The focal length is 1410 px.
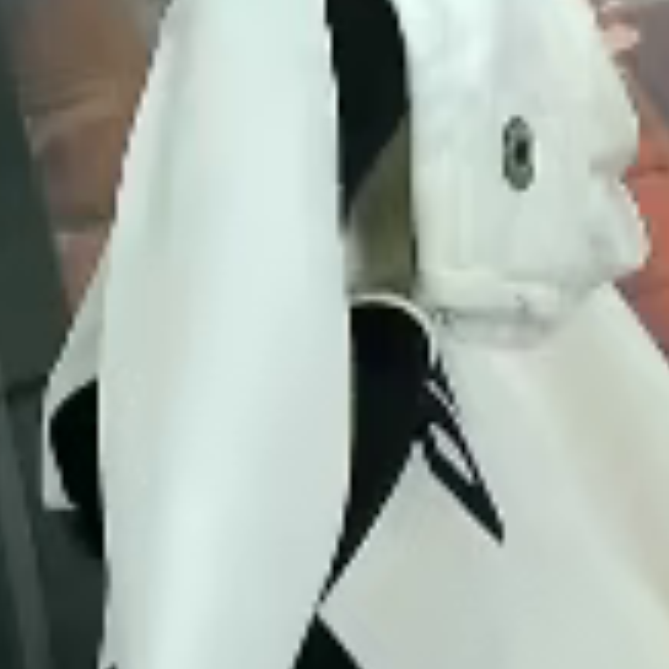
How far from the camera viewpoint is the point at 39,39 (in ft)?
2.674

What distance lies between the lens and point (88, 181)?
2.333 feet

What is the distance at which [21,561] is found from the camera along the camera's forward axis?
0.542m

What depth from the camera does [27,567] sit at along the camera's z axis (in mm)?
539
